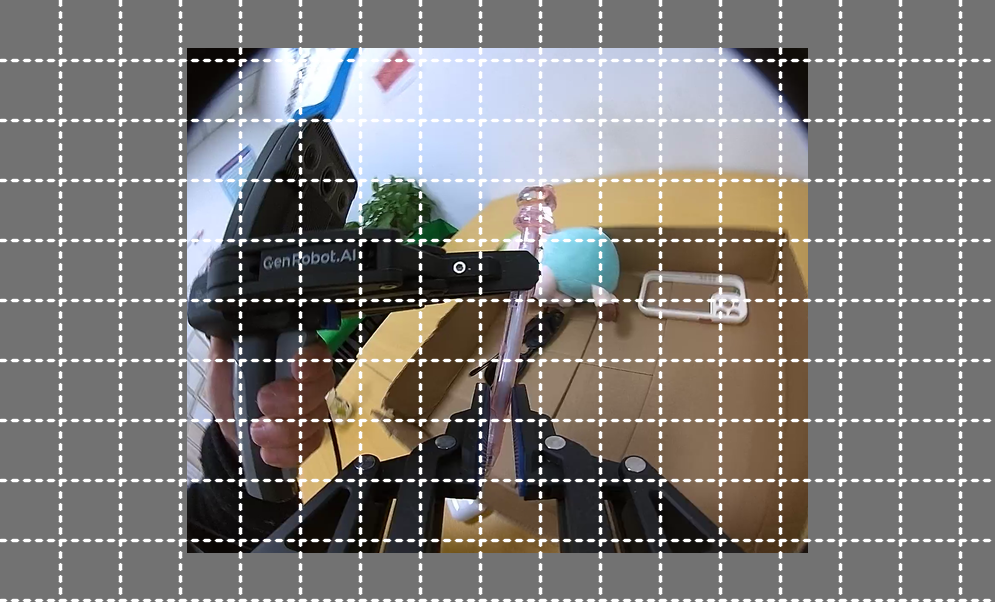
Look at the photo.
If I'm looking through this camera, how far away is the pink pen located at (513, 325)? 12.6 centimetres
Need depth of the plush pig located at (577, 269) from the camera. 29.0 centimetres
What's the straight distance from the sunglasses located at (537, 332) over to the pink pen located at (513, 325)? 22.5 centimetres
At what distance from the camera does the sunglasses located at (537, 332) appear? 34.4 centimetres
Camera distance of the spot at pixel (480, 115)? 75.5 centimetres
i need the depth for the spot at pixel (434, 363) 35.0 centimetres
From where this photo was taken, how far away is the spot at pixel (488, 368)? 33.9 centimetres
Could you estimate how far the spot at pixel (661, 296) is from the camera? 29.4 centimetres
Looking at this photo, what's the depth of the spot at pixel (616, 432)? 21.0 centimetres
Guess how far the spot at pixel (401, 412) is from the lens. 31.1 centimetres
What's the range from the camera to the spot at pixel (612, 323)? 30.8 centimetres
